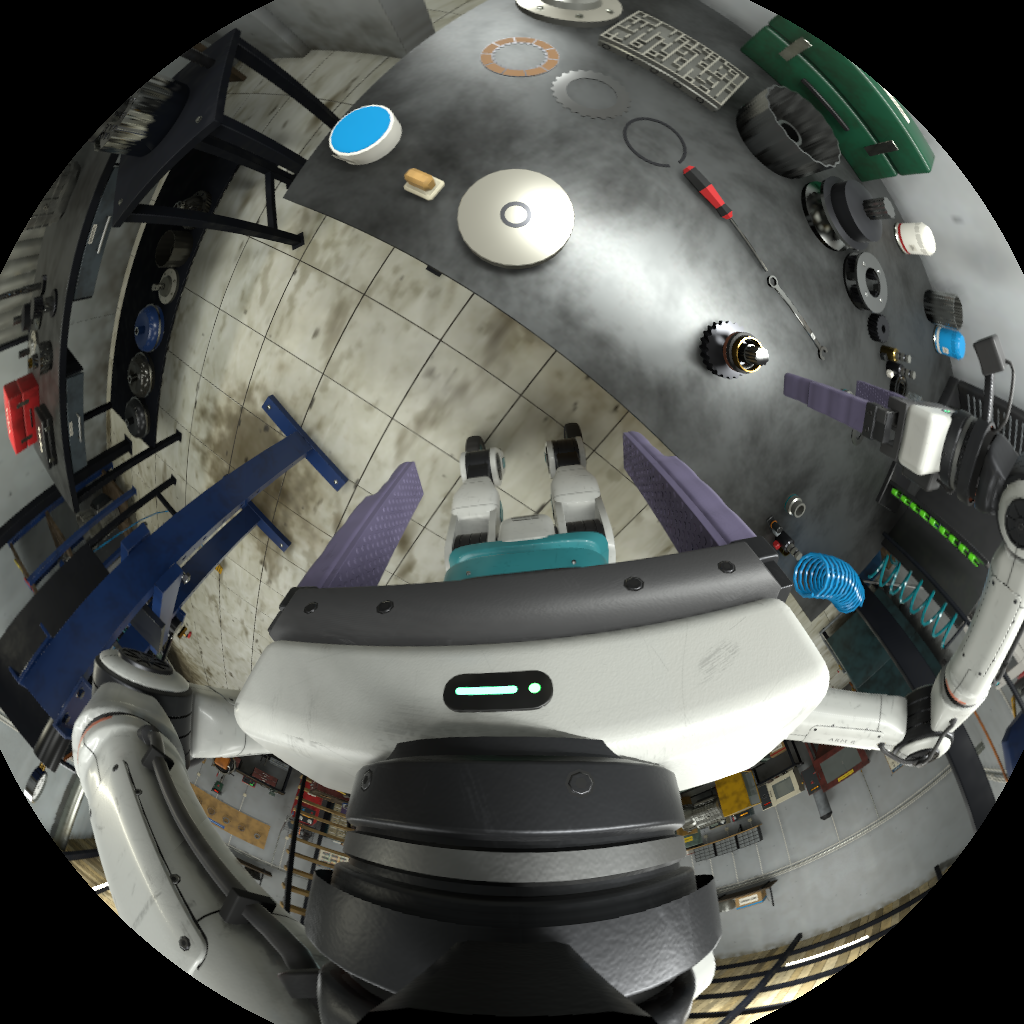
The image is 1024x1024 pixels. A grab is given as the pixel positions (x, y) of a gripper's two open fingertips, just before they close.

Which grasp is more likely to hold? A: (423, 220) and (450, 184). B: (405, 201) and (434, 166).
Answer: B

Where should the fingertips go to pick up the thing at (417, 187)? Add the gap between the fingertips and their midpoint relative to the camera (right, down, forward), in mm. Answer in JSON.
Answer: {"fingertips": [[399, 180], [447, 193]], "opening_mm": 76, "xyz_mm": [-119, -436, 296]}

